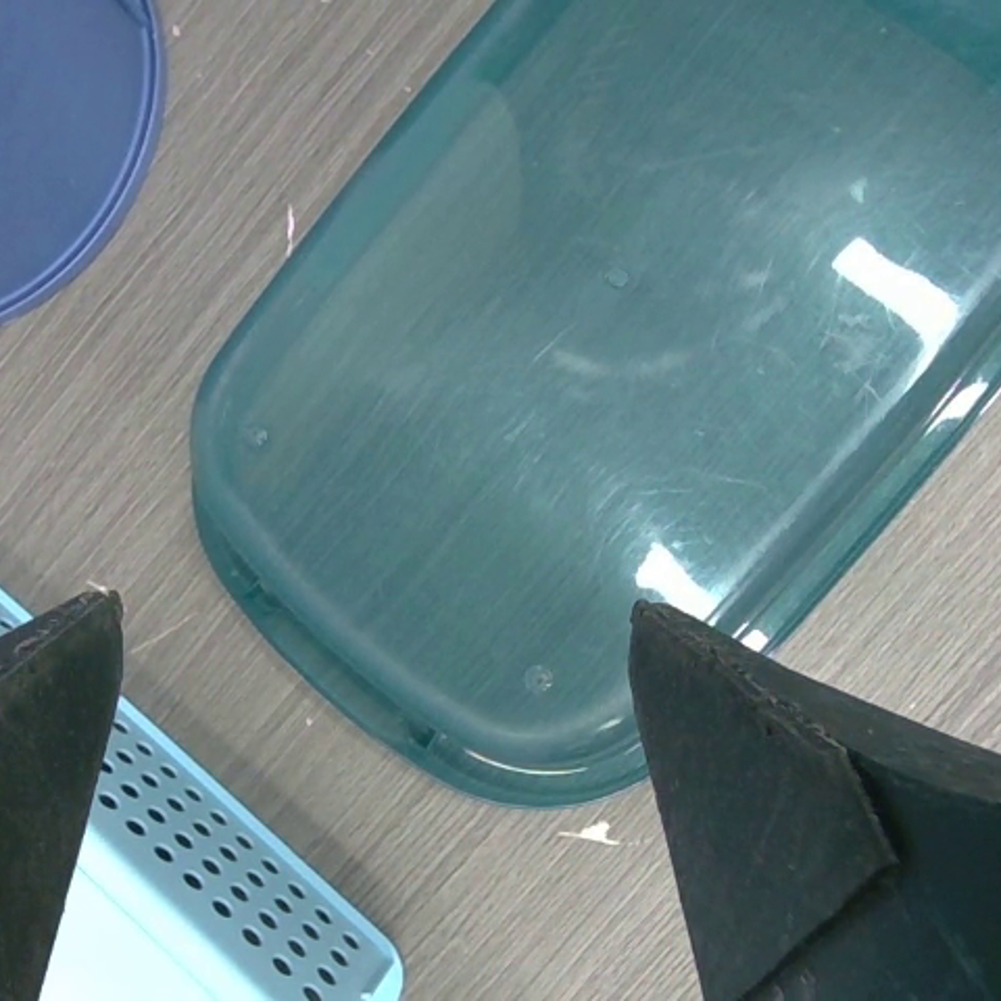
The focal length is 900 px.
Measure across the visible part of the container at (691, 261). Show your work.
Actual size ≈ 23.6 cm
Edges: (412, 104), (892, 512)
Size in the image = √((892 − 412)² + (512 − 104)²) = 630 px
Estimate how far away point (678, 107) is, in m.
0.284
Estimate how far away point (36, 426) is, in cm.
43.4
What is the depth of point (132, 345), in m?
0.426
